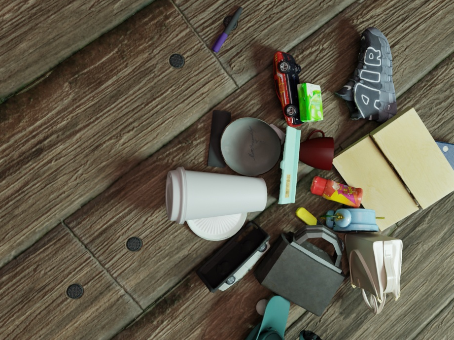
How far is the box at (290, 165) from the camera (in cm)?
111.7
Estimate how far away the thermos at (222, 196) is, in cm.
106.4
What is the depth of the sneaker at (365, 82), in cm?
118.7
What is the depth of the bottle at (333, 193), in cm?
117.7
